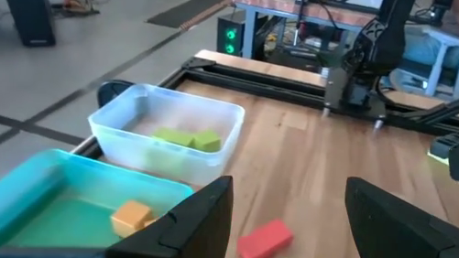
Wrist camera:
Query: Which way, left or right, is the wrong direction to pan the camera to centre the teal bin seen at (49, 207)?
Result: right
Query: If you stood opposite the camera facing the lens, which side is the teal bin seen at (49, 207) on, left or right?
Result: right
